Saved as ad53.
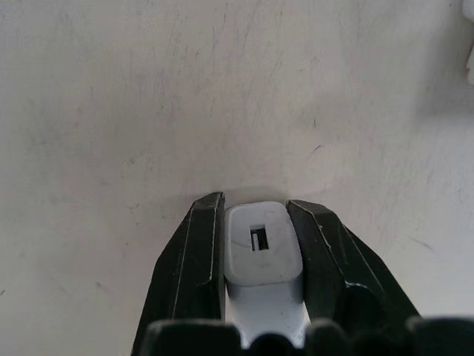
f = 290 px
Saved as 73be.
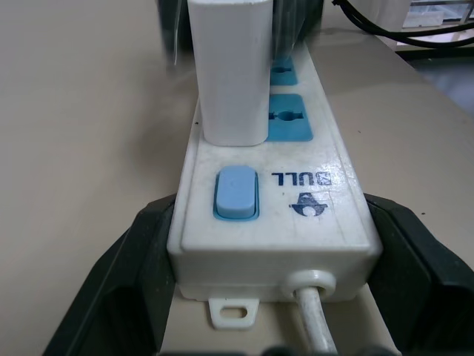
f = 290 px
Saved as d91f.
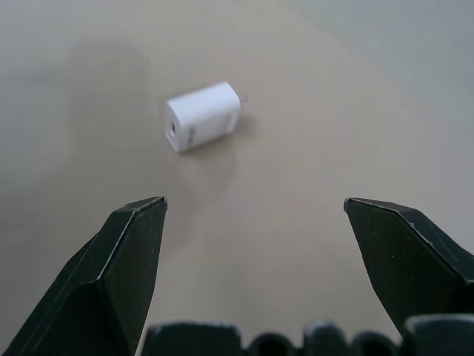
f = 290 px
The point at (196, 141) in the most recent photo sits 21.5 centimeters from the camera.
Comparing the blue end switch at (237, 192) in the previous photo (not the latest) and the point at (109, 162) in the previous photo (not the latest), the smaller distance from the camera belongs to the blue end switch at (237, 192) in the previous photo (not the latest).
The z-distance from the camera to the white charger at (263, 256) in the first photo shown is 8.2 centimeters.
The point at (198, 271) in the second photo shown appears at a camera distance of 8.1 centimeters.
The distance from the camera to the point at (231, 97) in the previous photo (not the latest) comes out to 8.9 centimeters.
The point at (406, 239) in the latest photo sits 7.0 centimeters from the camera.
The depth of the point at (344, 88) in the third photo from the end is 9.4 centimeters.
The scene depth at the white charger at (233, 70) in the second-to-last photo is 8.3 centimeters.
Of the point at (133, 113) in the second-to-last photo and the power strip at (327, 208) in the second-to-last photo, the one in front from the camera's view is the power strip at (327, 208) in the second-to-last photo.
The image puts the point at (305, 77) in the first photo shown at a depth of 9.2 centimeters.
